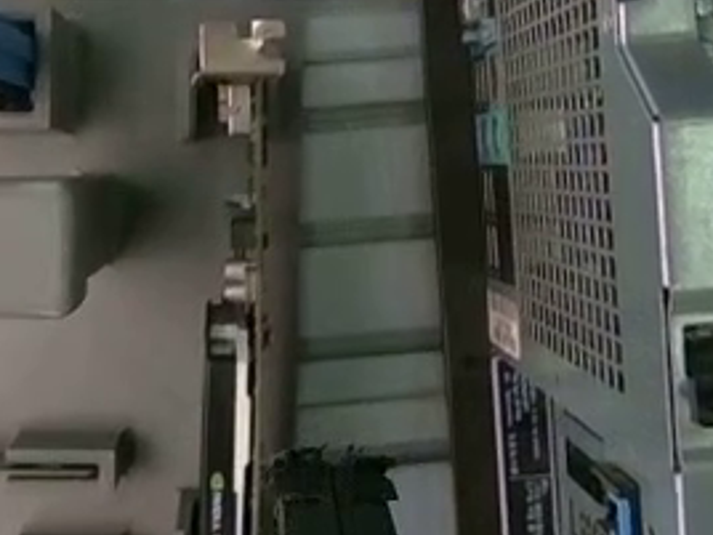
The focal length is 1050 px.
Q: The spot at 557,323 is it farther from camera than the spot at 216,171? Yes or no?
A: No.
Q: Estimate, in the real 3D scene, the distance from the spot at 557,323 to the spot at 216,171. Roughly is fine. Write numbers in words.
A: Five inches.
Q: how far away is the spot at 586,38 from the camera in this shot
Roughly is fine. Write numbers in words.
A: Nine inches.
